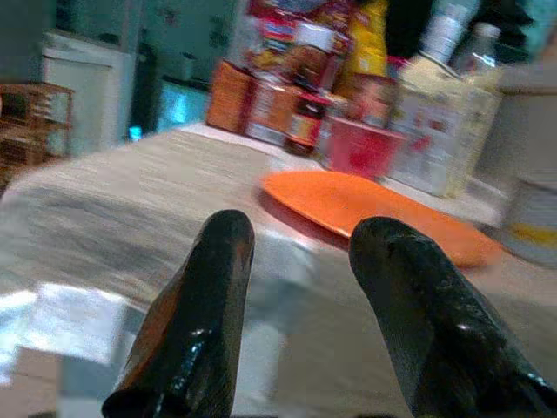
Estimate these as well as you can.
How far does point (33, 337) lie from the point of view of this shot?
It's roughly 27.0 centimeters from the lens.
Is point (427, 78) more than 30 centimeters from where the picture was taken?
Yes.
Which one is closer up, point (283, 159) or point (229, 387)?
That would be point (229, 387).
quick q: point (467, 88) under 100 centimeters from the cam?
Yes.
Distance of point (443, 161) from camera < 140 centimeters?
Yes.
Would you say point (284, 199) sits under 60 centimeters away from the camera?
Yes.
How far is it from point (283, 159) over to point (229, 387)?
Looks like 50.8 centimeters.
